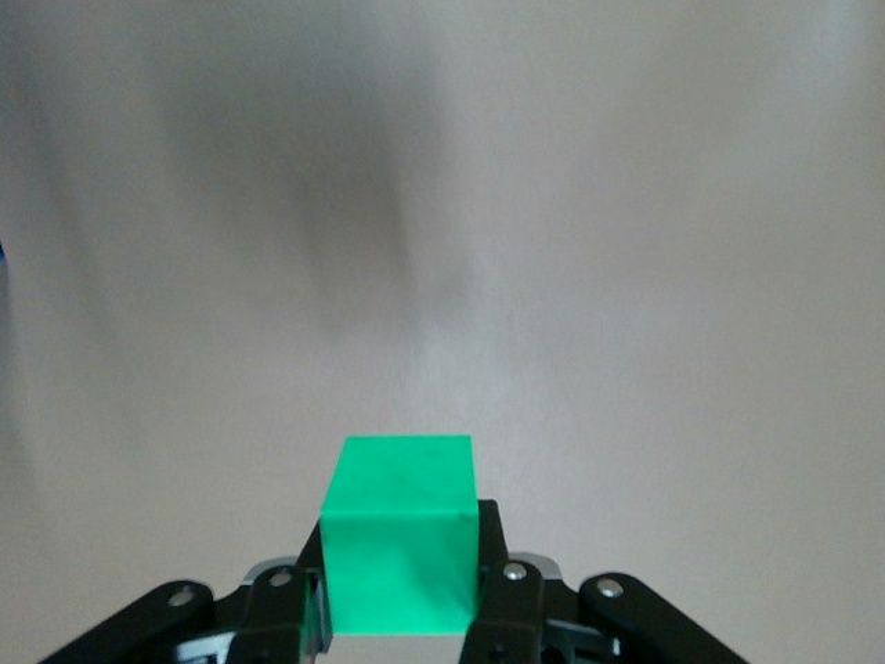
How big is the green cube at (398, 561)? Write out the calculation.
Actual size: about 4.8 cm
Endpoints: (398, 437), (398, 634)
Apparent size = 634 - 437 = 197 px
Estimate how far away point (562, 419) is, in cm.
32.4
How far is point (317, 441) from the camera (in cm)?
31.8
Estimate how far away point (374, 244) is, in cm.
29.8
